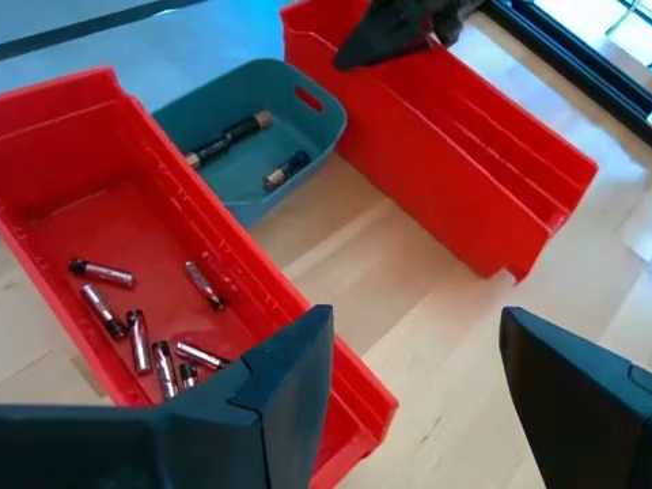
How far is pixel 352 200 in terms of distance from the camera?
0.406 meters

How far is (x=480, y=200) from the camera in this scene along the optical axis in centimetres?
33.8

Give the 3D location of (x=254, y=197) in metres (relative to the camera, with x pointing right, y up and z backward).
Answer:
(-0.061, 0.040, -0.387)

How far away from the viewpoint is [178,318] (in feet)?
1.064

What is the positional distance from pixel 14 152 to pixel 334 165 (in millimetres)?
244

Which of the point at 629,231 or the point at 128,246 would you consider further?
the point at 629,231

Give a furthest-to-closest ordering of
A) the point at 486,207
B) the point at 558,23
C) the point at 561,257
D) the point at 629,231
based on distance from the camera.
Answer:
the point at 558,23, the point at 629,231, the point at 561,257, the point at 486,207

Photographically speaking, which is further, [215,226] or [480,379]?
[480,379]

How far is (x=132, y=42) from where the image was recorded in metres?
1.640

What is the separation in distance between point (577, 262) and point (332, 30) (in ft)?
1.075

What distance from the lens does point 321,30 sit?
39.6 centimetres

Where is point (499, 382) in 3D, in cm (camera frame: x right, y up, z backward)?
(14.0, -11.1, -34.2)

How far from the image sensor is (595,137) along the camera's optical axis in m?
0.529

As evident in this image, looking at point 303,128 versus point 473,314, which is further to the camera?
point 303,128

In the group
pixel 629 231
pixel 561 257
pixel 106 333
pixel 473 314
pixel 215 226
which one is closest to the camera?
pixel 215 226

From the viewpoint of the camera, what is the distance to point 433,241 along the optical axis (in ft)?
1.315

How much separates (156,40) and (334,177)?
156.0 centimetres

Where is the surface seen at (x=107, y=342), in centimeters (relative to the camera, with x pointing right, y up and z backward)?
(-14.5, -6.6, -30.5)

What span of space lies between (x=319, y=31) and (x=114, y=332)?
0.298m

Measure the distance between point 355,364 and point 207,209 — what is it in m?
0.123

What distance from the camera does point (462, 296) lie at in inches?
14.81

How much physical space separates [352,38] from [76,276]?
26.8 centimetres

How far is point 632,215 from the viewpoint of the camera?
1.545 feet
